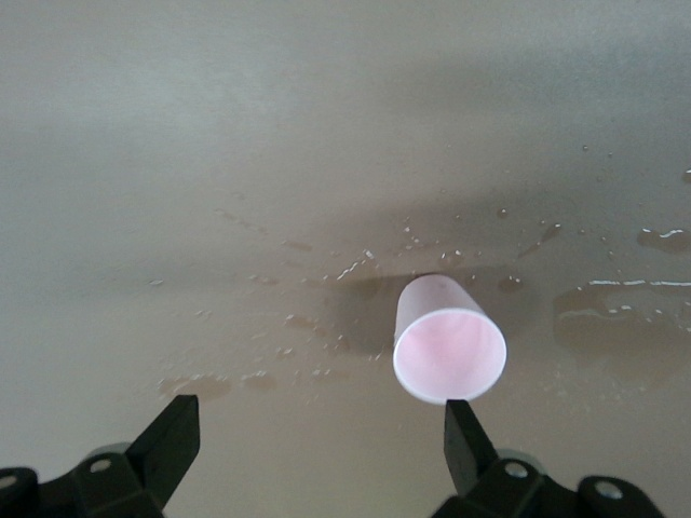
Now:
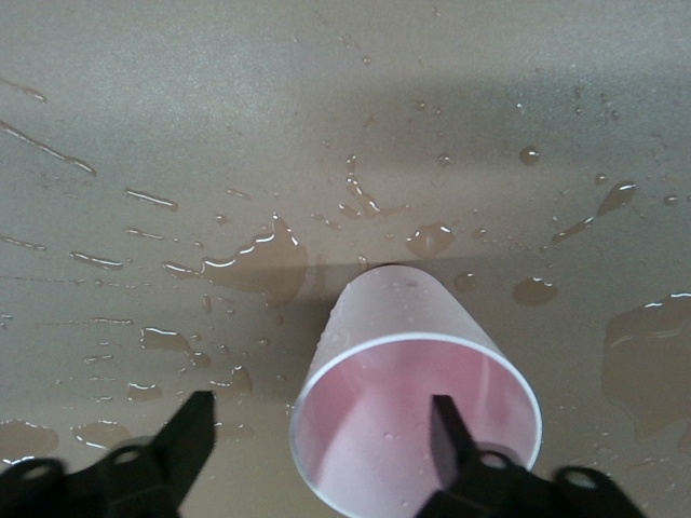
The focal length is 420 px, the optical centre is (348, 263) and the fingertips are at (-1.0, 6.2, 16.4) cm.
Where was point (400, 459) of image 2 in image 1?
[441, 374]
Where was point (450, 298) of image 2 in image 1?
[463, 292]
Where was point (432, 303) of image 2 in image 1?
[454, 296]
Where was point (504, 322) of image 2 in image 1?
[494, 302]
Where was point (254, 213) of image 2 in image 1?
[352, 250]
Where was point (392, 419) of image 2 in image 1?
[435, 357]
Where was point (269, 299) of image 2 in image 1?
[360, 297]
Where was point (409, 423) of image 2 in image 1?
[444, 360]
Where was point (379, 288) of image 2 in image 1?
[425, 288]
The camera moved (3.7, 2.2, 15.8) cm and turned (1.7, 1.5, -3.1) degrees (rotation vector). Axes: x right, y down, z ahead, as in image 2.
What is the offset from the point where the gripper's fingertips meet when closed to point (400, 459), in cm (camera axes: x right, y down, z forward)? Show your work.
In image 1: (441, 374)
Lens distortion: small
Corrected for the turn = (441, 374) rotated by (-1.7, -1.5, 3.1) degrees = (424, 391)
Shift in y = 391 - 459 = -68 px
Pixels from centre = 391 - 263 = 128 px
Depth = (focal length * move down - pixels from centre * move ahead) / shift = (420 * 2.2 - 128 * 15.8) / (-68) = (924 - 2022.4) / (-68) = -1098.4 / (-68) = 16.2 cm
Right of the camera = (x - centre x) * depth / focal length = (400 - 348) * 16.2 / 420 = 2.0 cm
Down from the camera = (y - centre y) * depth / focal length = (459 - 263) * 16.2 / 420 = 7.6 cm
Offset = (right, down, depth) - fingertips = (2.0, 7.6, 16.2) - (-1.0, 6.2, 16.4) = (3.0, 1.4, -0.2) cm
Would the fingertips close on that exact spot? maybe
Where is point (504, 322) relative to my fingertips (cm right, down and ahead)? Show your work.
In image 1: (494, 302)
Lens distortion: small, but there's too little parallax to triangulate reliably
Depth ≈ 20.7 cm
Right of the camera = (x - centre x) * depth / focal length = (504 - 348) * 20.7 / 420 = 7.7 cm
Down from the camera = (y - centre y) * depth / focal length = (322 - 263) * 20.7 / 420 = 2.9 cm
Offset = (right, down, depth) - fingertips = (7.7, 2.9, 20.7) - (-1.0, 6.2, 16.4) = (8.7, -3.3, 4.3) cm
Would the fingertips close on that exact spot? no
